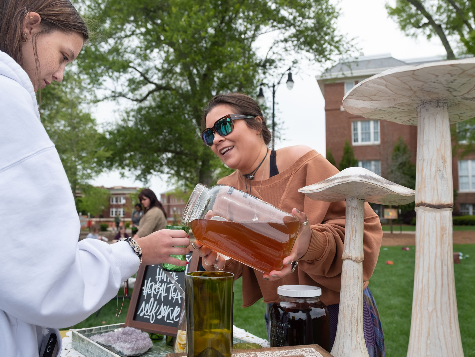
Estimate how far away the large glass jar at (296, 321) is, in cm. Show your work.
Edge pixels: (299, 284), (299, 345)
True size ≈ 21.1 cm
Apparent size = 345 - 284 = 61 px
Focal length ≈ 400 px
Distance = focal length * true size / apparent size = 400 * 21.1 / 61 = 138.4 cm
